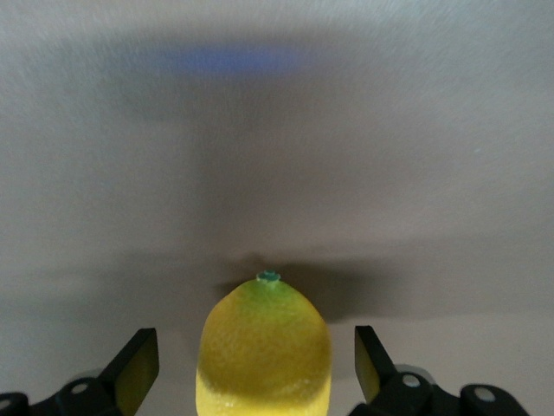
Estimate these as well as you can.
Query: Tell me the distance from the camera to the lemon near (264, 347). Report lengths in inches. Format: JSON
Result: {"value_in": 5.0}
Query: Depth reading at the spot at pixel (341, 347)? Report lengths in inches. Format: JSON
Result: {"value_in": 7.2}
Query: Say the depth of the spot at pixel (154, 346). Report lengths in inches. Format: JSON
Result: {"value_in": 5.8}
Query: Has the spot at pixel (522, 169) got more than 10 inches of space between it and the camera? Format: JSON
Result: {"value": false}
